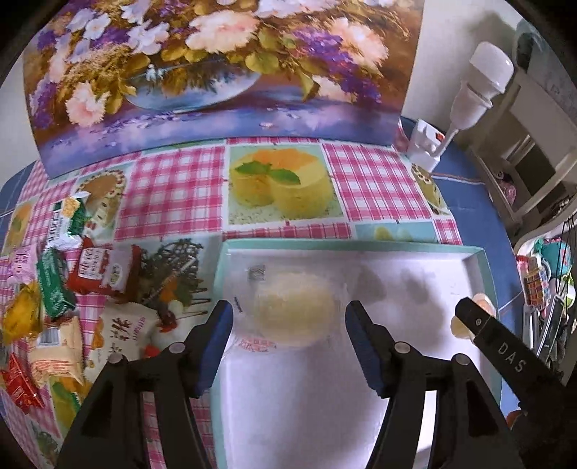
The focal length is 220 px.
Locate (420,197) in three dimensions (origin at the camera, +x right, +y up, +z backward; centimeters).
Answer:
(17.9, 6.8, -25.4)

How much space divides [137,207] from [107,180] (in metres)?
0.089

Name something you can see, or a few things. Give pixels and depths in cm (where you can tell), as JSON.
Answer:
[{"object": "clear-wrapped pale bun", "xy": [294, 310]}, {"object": "flower painting", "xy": [216, 72], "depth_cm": 18.6}]

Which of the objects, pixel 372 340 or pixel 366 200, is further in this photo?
pixel 366 200

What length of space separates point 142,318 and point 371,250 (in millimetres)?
208

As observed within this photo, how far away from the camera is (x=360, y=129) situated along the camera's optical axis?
266 millimetres

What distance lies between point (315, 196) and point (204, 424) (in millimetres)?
244

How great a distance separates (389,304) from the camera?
0.188m

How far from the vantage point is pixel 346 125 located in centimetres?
26.1

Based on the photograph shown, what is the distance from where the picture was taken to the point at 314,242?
0.180 m

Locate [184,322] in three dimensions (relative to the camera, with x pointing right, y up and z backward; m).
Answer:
(-0.087, -0.063, -0.165)

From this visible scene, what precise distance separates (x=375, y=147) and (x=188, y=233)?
280 millimetres

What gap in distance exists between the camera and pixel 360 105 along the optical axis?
23.9 centimetres

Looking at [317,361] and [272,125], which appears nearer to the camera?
[317,361]

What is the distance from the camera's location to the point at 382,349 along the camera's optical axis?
0.074 metres

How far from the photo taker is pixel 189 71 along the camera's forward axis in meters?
0.176

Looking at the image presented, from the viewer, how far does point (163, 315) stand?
0.540 feet

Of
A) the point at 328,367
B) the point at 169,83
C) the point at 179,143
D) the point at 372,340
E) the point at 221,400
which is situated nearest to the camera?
the point at 372,340
